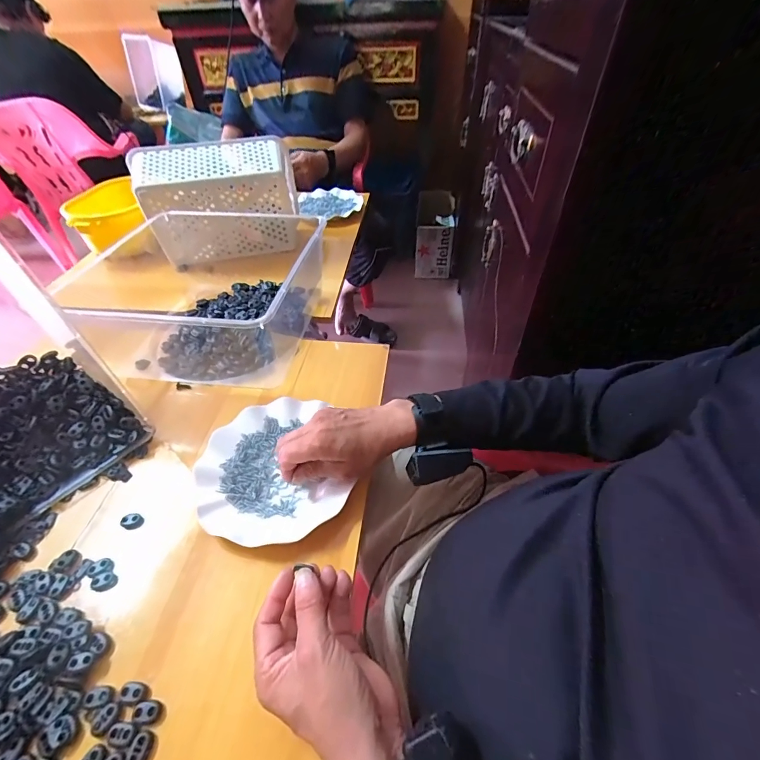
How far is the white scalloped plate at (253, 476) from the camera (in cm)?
42.9
